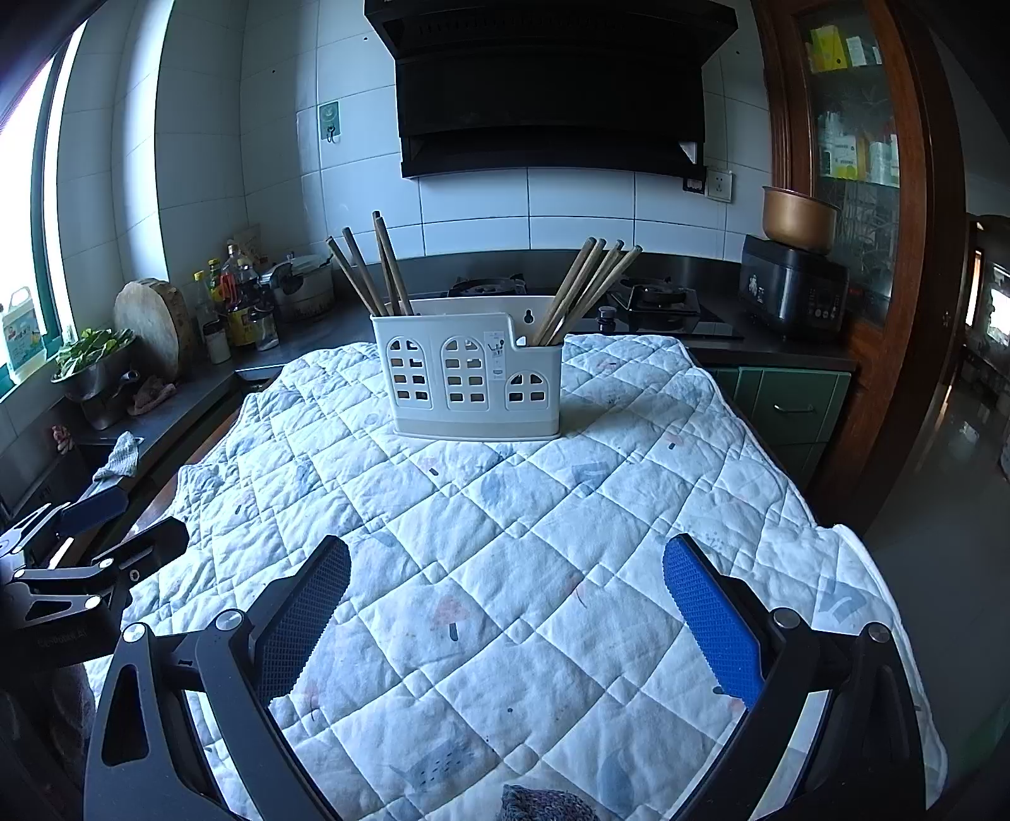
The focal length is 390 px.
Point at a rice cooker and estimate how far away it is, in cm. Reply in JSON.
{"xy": [300, 283], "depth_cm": 93.1}
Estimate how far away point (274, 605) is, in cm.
6.8
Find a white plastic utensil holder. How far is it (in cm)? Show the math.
Location: (461, 380)
Edge pixels: (383, 372), (560, 366)
Apparent size = √((560 - 383)² + (372 - 366)²) = 177 px
Physical size ≈ 18.5 cm
Depth = focal length · physical size / apparent size = 390 · 18.5 / 177 = 40.8 cm
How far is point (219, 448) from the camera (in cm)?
44.3
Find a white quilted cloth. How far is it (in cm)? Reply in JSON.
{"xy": [506, 634], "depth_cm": 23.4}
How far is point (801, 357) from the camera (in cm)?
68.7
